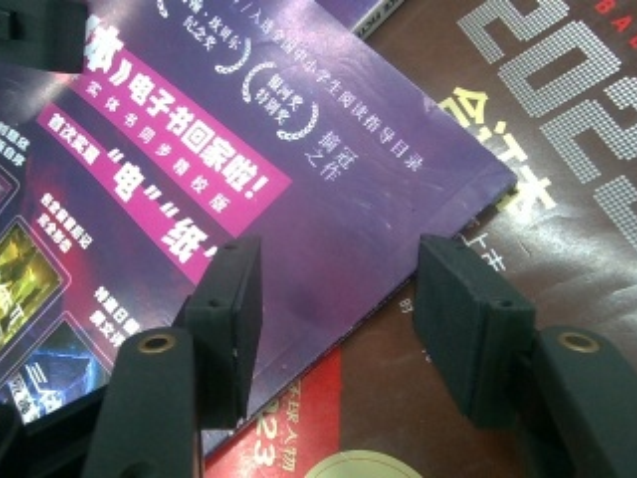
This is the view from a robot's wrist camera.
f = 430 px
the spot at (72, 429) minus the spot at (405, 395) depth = -4.7 cm.
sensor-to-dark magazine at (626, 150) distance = 10.0 cm.
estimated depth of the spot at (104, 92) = 14.6 cm.
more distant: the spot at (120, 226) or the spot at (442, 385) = The spot at (120, 226).
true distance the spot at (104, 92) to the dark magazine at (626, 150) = 15.4 cm.
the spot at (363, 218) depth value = 9.9 cm.
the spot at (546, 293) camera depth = 9.9 cm.
